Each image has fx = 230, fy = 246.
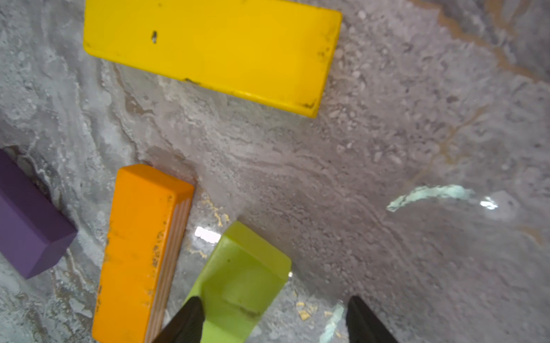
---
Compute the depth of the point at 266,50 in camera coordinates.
Roughly 7.6 centimetres
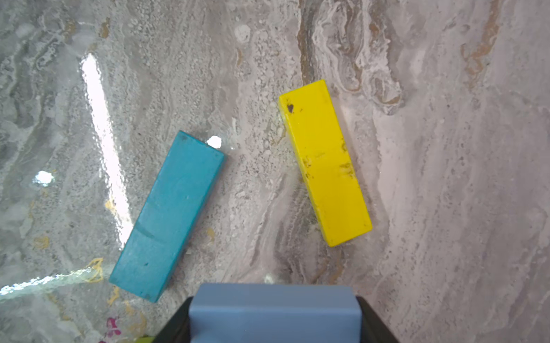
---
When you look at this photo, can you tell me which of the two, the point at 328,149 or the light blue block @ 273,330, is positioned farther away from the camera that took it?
The point at 328,149
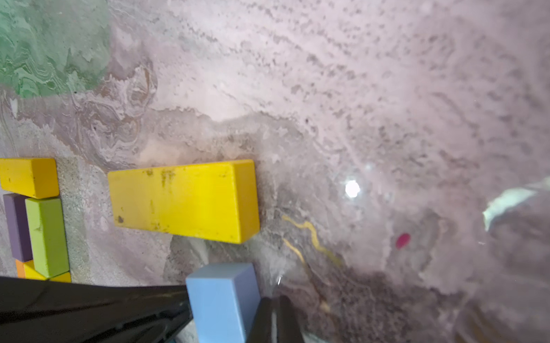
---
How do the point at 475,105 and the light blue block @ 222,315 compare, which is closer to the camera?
The point at 475,105
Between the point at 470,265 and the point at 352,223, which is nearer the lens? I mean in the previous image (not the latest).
The point at 352,223
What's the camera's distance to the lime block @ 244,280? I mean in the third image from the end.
Roughly 9.1 centimetres
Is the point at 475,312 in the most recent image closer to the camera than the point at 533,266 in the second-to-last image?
Yes
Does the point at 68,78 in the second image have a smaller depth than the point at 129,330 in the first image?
No
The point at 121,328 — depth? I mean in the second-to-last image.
Roughly 14.5 centimetres
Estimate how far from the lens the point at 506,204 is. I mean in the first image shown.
Roughly 8.3 centimetres
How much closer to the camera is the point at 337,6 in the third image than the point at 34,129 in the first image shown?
4.3 centimetres
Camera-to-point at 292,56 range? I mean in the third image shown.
Roughly 8.5 centimetres
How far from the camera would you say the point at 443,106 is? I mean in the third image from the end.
Roughly 8.2 centimetres
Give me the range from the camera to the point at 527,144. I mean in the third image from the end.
Roughly 7.9 centimetres
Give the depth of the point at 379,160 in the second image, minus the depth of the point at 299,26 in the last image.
7.4 centimetres
